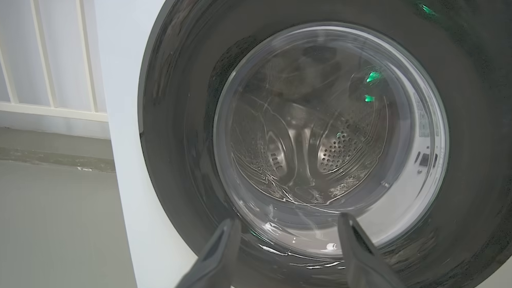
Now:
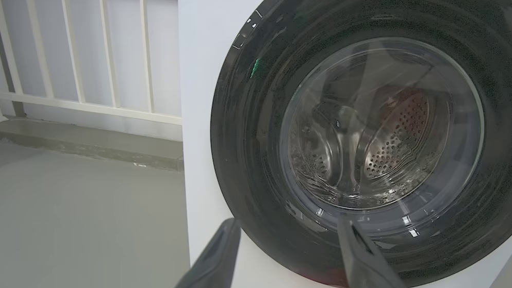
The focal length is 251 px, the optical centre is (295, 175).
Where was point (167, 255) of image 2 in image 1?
[116, 264]
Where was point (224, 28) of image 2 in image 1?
[147, 21]
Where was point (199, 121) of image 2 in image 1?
[128, 120]
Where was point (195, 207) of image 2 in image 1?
[134, 211]
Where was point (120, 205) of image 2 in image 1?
[63, 213]
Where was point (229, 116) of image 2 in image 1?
[158, 114]
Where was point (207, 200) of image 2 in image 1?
[146, 204]
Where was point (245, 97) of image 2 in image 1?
[174, 93]
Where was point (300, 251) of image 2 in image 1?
[247, 249]
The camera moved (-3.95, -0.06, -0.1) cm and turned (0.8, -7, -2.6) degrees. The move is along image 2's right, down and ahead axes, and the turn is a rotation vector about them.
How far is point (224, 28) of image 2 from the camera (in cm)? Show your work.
In image 1: (147, 21)
Lens distortion: too large to triangulate
Depth ≈ 30.0 cm
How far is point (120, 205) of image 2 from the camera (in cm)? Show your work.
In image 1: (63, 213)
Lens distortion: too large to triangulate
Depth ≈ 86.4 cm
